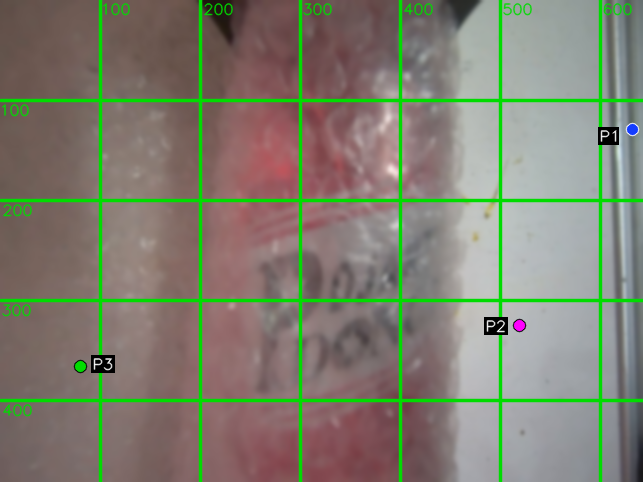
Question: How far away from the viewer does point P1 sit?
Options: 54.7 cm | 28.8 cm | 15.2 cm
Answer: 15.2 cm

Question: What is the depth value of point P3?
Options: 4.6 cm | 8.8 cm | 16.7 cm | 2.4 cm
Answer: 8.8 cm

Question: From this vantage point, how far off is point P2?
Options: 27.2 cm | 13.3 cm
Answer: 13.3 cm

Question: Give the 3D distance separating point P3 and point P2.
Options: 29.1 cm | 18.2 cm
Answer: 18.2 cm

